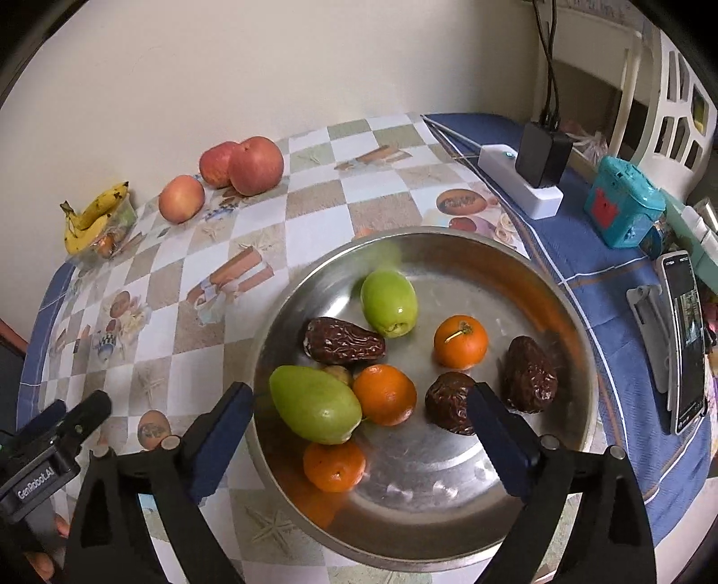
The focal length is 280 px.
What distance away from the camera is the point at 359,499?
0.473ft

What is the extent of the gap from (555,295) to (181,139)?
1.895 ft

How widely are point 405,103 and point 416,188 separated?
263 mm

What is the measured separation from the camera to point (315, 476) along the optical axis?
13.7 centimetres

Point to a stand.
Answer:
(652,339)

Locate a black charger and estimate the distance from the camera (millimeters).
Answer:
(539,157), 197 millimeters

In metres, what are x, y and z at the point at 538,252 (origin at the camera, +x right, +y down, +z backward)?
(0.166, -0.052, -0.211)

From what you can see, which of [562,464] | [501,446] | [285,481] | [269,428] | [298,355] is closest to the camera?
[562,464]

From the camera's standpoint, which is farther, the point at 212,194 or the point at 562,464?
the point at 212,194

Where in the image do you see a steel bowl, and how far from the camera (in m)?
[449,234], 0.200 m

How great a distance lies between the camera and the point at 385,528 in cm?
12.4

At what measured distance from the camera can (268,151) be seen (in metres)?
0.288

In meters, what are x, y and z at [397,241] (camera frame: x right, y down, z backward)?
(0.031, -0.053, -0.208)

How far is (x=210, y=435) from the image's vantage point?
2.76 inches

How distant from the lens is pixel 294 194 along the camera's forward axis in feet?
0.988

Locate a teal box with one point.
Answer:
(622,202)

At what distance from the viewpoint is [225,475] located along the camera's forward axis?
0.162 m

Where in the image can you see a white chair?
(673, 90)

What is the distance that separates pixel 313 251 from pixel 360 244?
5.8 cm

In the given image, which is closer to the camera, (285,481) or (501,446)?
(501,446)

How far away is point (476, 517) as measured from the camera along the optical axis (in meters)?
0.121

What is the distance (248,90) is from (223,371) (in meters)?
0.426
